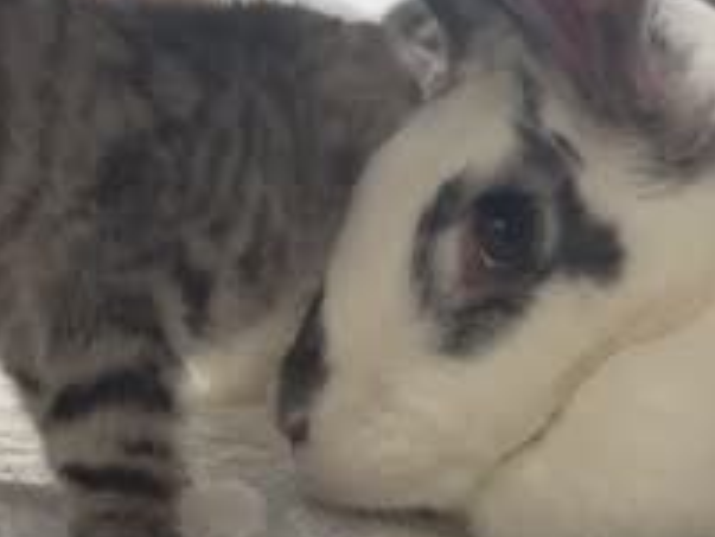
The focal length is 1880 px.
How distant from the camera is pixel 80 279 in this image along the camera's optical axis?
106 centimetres

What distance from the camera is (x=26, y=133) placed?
42.9 inches

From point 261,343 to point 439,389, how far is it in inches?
12.8

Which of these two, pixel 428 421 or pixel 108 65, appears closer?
pixel 428 421

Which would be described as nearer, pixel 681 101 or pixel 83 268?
pixel 681 101

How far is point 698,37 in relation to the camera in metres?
0.97

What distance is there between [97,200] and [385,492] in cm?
29

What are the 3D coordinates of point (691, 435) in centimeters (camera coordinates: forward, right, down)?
(82, 14, 7)

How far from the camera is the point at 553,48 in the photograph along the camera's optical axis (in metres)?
0.85

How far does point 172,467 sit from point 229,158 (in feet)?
0.69

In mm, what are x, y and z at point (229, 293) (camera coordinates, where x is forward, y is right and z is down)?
(1107, -76, 14)

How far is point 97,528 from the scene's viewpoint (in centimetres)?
93

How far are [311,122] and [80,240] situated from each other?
0.17 m

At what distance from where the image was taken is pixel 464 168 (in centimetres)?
87

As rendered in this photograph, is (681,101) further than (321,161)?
No

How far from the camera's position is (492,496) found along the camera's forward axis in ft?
2.84

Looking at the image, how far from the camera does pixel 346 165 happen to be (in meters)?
1.13

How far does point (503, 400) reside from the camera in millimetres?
846

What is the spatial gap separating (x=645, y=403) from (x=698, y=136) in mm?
131

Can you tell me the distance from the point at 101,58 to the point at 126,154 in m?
0.07

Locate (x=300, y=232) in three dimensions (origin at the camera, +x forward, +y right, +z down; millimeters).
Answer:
(1121, -34, -21)
